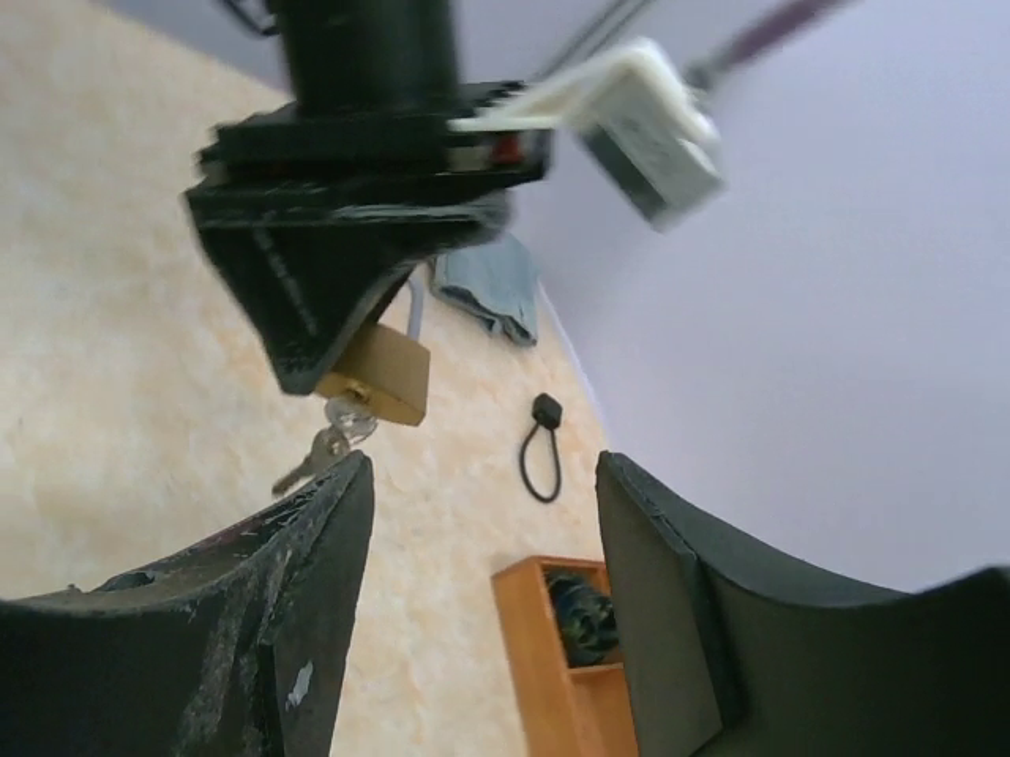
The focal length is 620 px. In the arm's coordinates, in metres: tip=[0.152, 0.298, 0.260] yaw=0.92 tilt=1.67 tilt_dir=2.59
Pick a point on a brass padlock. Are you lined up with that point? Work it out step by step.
Brass padlock: pixel (384, 366)
Spot straight below the gripper: (76, 733)
Offset right in the image ≈ 0.008 m
Offset up in the image ≈ 0.104 m
Image right, in the arm's axes = (cos(yaw), sin(yaw)) = (cos(0.92), sin(0.92)) = (0.606, 0.796)
Image up, in the arm's axes = (-sin(yaw), cos(yaw)) = (-0.796, 0.606)
Move = offset right * image right + offset up * image up = 0.008 * (0.606, 0.796) + 0.104 * (-0.796, 0.606) = (-0.078, 0.069) m
Goal = tip + move = (0.152, 0.298) + (-0.078, 0.069) = (0.074, 0.367) m
Distance to move = sqrt((-0.078)^2 + 0.069^2) = 0.104 m
Lined up (within 0.02 m)? 0.104 >= 0.02, so no
